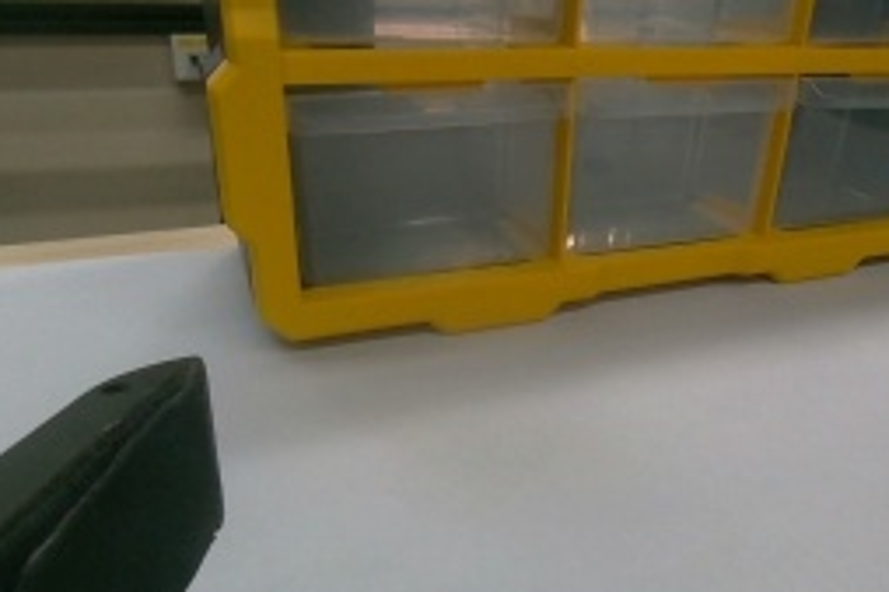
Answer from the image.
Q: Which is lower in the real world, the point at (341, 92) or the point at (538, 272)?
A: the point at (538, 272)
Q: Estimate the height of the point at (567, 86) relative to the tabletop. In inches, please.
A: roughly 4.1 inches
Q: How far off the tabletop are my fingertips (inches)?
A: roughly 4.0 inches
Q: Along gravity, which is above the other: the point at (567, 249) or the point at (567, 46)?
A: the point at (567, 46)
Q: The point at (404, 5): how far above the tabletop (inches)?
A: roughly 5.3 inches
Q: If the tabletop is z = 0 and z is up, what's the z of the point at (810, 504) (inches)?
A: roughly 0.0 inches
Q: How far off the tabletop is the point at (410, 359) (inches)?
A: roughly 0.0 inches
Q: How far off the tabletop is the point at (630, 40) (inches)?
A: roughly 4.8 inches
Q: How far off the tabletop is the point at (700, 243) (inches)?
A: roughly 0.9 inches
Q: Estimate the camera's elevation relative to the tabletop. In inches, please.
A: roughly 6.3 inches
